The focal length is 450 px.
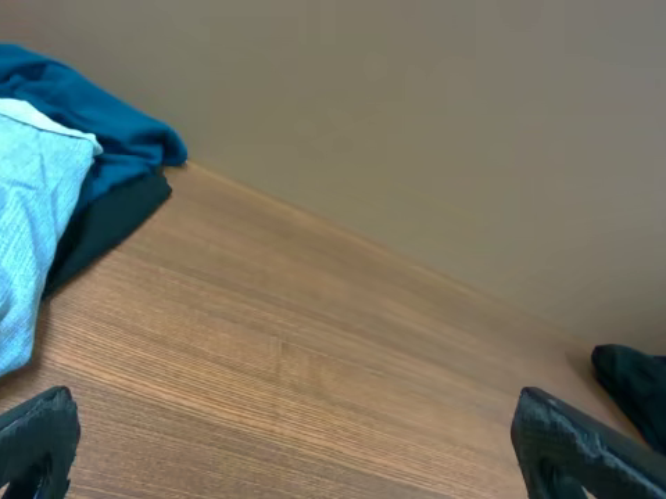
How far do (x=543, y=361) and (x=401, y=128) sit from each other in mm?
372

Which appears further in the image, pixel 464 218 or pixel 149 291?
pixel 464 218

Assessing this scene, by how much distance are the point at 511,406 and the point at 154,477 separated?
39.0cm

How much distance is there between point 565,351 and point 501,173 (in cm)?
30.2

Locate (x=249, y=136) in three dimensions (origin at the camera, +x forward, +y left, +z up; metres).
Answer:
(0.569, 0.108, 0.144)

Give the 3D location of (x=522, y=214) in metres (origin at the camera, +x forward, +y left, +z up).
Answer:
(0.655, -0.265, 0.050)

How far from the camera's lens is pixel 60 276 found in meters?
0.31

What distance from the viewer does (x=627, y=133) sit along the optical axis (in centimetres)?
59.8

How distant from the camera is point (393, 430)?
369 millimetres

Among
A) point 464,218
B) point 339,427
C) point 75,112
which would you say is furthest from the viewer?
point 464,218

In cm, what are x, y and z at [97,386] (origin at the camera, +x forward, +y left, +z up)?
(26.4, 14.4, -8.4)

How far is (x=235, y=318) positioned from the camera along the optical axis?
0.38m

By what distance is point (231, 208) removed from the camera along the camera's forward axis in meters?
0.54

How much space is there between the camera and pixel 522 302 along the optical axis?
2.436 feet

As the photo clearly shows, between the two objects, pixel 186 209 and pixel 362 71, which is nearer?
pixel 186 209

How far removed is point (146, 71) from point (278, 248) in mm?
264

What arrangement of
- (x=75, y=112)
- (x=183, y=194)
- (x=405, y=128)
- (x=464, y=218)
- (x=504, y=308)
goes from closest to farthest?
(x=75, y=112) < (x=183, y=194) < (x=405, y=128) < (x=464, y=218) < (x=504, y=308)

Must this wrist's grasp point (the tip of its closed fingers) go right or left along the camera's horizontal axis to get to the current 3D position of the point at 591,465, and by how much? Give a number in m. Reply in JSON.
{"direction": "right", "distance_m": 0.049}

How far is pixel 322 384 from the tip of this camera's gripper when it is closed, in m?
0.29

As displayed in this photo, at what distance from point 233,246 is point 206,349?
158mm

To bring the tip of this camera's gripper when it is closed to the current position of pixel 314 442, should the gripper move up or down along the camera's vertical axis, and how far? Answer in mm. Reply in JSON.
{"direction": "down", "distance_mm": 103}

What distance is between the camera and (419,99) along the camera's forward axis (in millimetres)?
558

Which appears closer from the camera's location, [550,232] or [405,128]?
[405,128]

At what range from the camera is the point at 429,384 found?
45.1cm

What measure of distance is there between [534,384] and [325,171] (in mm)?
375

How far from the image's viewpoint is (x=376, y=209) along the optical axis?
2.090 ft

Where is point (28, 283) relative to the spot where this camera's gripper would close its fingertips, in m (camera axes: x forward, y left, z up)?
(0.157, 0.172, 0.014)
